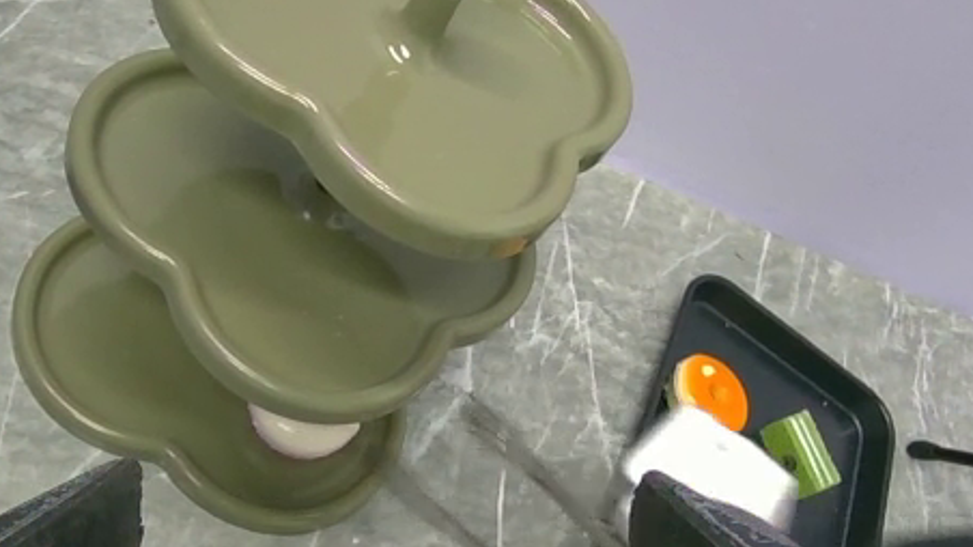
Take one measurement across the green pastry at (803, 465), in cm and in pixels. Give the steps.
True span ≈ 6.6 cm
Edge pixels: (781, 418), (817, 494)
Apparent span = √((817 − 781)² + (494 − 418)²) = 84 px
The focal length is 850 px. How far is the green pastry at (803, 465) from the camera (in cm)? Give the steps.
Distance = focal length × true span / apparent span = 850 × 6.6 / 84 = 66.8 cm
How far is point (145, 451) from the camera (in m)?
0.485
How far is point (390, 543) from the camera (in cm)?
53.6
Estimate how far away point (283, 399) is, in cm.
36.3
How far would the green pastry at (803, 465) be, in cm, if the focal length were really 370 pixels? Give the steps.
Distance = focal length × true span / apparent span = 370 × 6.6 / 84 = 29.1 cm
